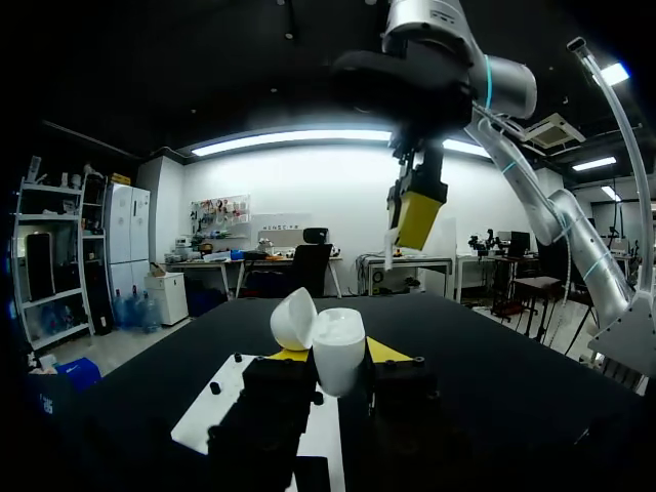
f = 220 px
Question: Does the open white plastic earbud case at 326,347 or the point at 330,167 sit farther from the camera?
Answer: the point at 330,167

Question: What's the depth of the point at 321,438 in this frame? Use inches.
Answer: about 5.5 in

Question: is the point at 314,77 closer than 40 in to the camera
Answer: no

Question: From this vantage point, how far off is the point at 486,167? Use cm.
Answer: about 310.6 cm

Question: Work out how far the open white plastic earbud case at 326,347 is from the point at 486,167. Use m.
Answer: about 4.374 m

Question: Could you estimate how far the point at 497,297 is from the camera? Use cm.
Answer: about 241.0 cm

